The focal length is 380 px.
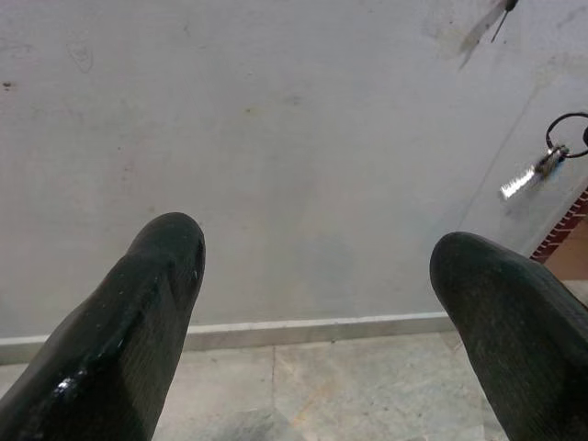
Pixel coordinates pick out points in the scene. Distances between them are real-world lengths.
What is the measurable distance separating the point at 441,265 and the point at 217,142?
1.909 feet

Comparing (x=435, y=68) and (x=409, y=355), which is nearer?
(x=435, y=68)

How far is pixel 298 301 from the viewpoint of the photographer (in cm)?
96.8

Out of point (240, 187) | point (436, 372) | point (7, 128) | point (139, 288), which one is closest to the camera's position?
point (139, 288)

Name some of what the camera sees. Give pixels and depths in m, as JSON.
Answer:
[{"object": "keys", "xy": [541, 166], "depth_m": 0.854}]

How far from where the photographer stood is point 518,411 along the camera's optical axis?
6.9cm

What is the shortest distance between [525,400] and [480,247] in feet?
0.115

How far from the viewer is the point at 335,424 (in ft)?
3.024

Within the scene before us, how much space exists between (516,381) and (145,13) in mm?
577

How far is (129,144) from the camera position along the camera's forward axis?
604mm

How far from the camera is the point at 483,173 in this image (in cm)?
82.5

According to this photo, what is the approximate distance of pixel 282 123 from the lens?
0.636m

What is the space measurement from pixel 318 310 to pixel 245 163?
508 mm

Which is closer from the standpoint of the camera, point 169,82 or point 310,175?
point 169,82

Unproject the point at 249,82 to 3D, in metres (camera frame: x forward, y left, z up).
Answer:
(0.578, 0.074, 0.223)

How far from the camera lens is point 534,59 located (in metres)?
0.667

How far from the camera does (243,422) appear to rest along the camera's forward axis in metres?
0.888

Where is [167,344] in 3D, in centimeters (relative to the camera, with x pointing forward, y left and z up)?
(7.5, 2.6, -2.4)
